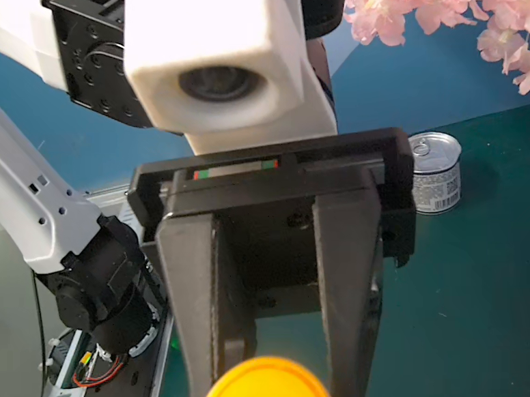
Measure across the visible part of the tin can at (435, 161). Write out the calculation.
Real size ≈ 9.9 cm
Edge pixels: (434, 131), (439, 212)
Size in pixels = sqrt((439 - 434)^2 + (212 - 131)^2) = 81 px
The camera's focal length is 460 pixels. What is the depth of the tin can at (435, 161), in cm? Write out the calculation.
Distance = focal length * real size / size in pixels = 460 * 9.9 / 81 = 56.2 cm
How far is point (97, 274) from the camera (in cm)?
43.6
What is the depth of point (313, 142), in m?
0.172
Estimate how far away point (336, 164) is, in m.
0.167
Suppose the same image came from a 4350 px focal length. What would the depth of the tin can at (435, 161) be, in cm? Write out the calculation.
Distance = focal length * real size / size in pixels = 4350 * 9.9 / 81 = 531.7 cm
